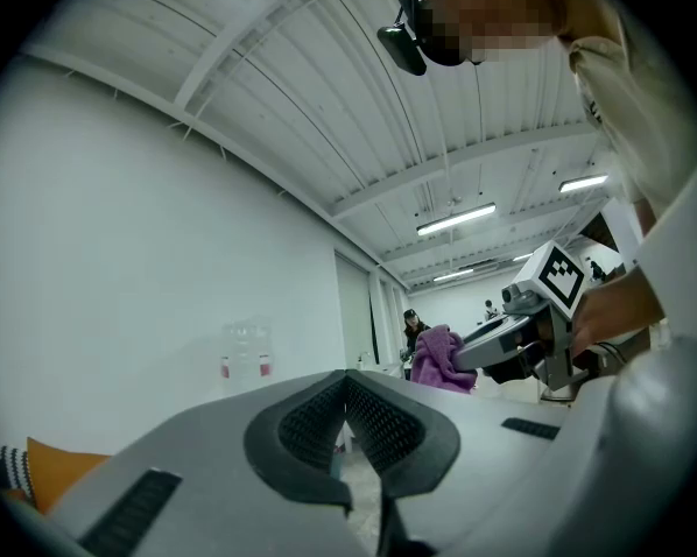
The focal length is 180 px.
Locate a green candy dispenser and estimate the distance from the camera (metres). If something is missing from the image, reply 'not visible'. not visible
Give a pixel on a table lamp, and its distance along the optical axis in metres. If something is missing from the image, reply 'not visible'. not visible
